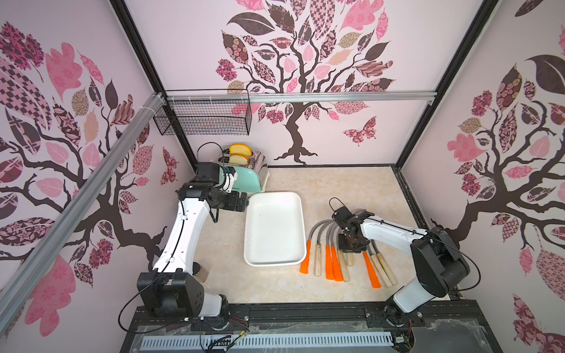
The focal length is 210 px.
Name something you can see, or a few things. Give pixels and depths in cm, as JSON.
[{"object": "small glass spice jar", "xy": [197, 271], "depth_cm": 77.4}, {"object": "black base frame", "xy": [451, 324], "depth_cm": 73.9}, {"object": "black wire basket", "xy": [194, 121], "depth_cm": 107.8}, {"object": "white plastic storage tray", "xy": [274, 236], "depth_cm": 94.1}, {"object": "mint green toaster", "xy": [248, 180], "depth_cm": 100.3}]
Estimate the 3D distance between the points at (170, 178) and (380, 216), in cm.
102.4
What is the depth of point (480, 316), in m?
0.760
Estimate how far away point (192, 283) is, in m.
0.435
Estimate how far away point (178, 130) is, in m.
1.042
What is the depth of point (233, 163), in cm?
99.5
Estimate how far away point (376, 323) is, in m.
0.739
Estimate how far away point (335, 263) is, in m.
0.871
